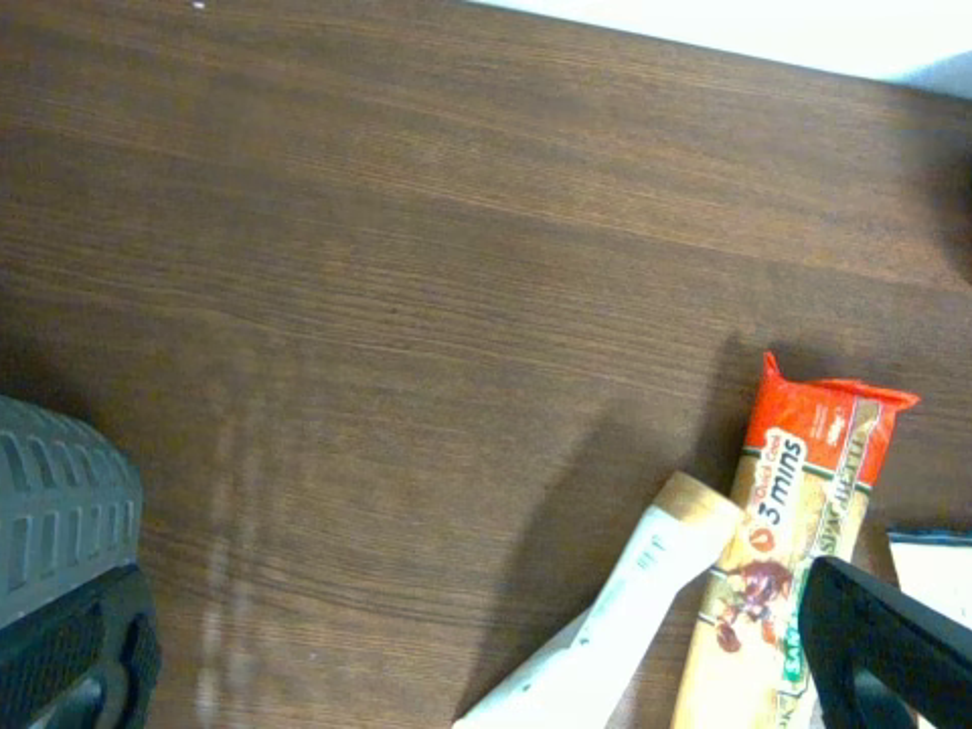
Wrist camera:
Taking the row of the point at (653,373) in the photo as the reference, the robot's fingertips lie below it.
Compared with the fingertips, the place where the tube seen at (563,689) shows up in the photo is lower.
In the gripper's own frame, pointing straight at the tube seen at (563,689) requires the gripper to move down.
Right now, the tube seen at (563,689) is 14 inches from the gripper tips.
